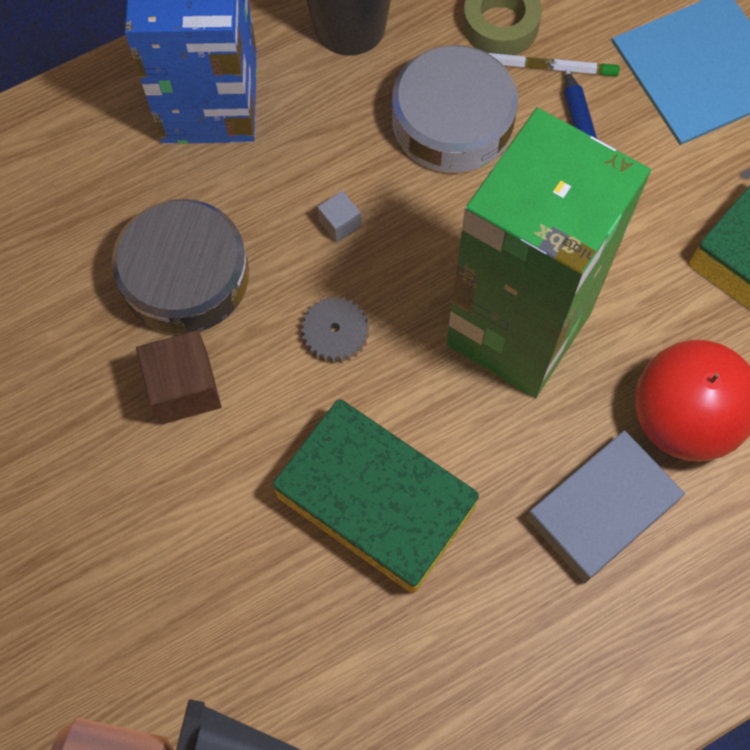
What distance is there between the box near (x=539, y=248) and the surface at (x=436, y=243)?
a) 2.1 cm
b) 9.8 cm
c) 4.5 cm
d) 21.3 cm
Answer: d
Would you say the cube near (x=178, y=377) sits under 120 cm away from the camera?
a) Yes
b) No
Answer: a
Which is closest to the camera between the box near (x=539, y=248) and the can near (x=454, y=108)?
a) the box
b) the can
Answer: a
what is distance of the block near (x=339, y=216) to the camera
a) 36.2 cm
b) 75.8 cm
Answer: b
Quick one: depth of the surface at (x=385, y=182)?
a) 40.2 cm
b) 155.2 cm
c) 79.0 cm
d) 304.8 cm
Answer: c
